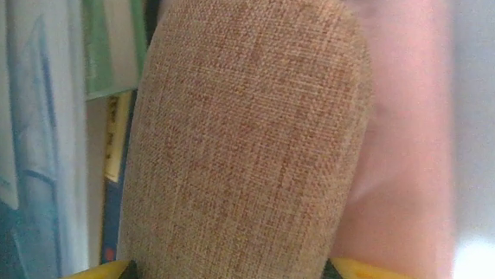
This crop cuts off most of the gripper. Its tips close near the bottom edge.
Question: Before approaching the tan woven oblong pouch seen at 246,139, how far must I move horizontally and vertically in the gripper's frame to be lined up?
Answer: 0.4 cm to the right, then 3.9 cm up

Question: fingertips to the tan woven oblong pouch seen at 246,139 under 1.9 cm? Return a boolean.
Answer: false

